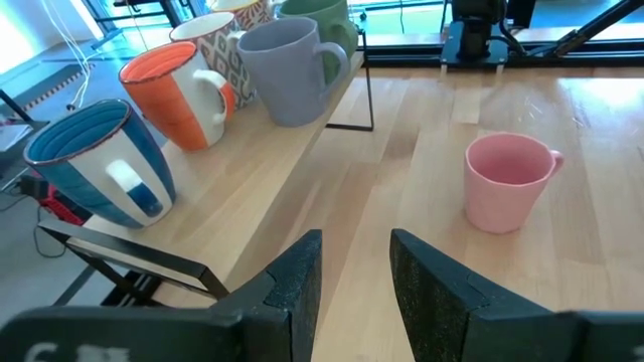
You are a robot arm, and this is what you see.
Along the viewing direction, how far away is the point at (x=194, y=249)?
0.288 m

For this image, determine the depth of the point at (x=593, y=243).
0.376 m

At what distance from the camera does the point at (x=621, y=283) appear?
0.342 m

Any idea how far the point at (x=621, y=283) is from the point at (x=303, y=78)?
0.403 m

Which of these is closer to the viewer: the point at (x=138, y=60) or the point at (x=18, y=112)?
the point at (x=138, y=60)

